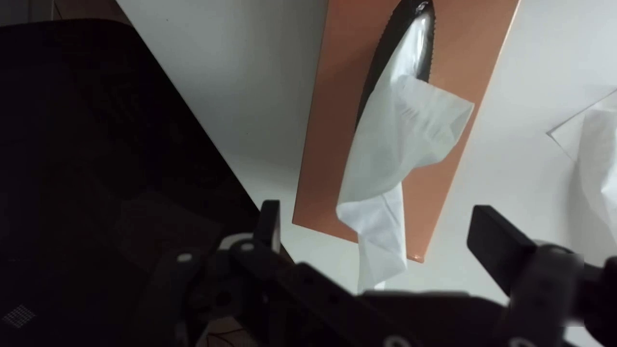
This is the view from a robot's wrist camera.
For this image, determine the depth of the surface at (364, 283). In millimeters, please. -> 204 mm
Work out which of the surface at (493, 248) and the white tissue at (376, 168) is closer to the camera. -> The surface at (493, 248)
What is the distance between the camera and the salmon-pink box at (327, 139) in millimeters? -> 272 mm
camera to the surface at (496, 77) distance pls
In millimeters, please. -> 332 mm
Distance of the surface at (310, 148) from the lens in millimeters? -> 279 mm
